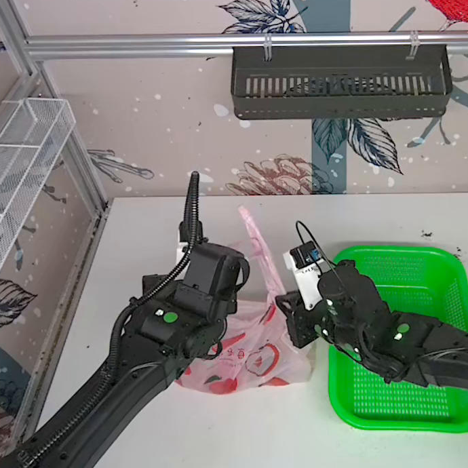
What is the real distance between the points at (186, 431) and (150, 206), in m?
0.604
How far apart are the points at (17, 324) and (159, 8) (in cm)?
66.7
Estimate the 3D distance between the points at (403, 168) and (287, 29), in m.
0.452
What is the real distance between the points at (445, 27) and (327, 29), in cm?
23.5
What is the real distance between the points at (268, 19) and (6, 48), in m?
0.503
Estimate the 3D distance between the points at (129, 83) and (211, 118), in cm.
18.6
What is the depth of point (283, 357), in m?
0.874
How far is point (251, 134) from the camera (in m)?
1.153
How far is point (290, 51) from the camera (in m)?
0.949
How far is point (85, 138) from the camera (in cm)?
115.2
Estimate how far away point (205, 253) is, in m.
0.601
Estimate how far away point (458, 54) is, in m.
1.019
